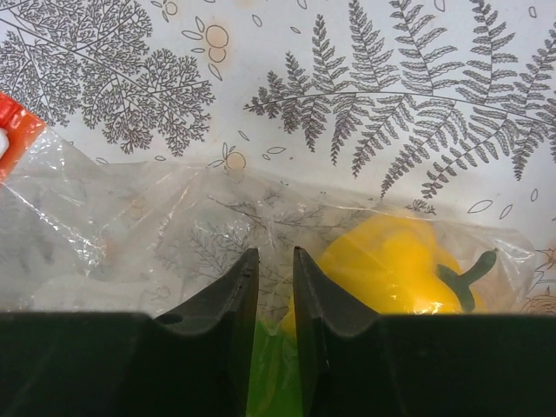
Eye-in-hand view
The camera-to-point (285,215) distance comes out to 18 cm.
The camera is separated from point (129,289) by 21 cm.
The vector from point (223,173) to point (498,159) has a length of 14 cm.
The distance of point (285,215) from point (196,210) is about 5 cm.
